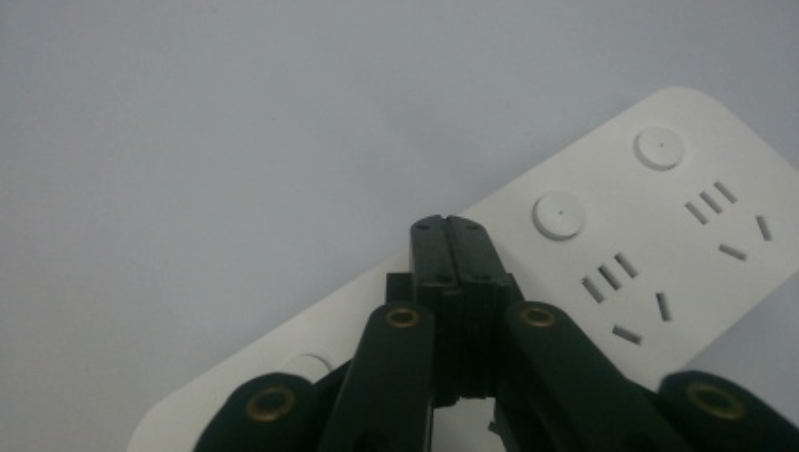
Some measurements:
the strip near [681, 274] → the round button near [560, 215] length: 4 centimetres
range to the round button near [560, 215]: 12 centimetres
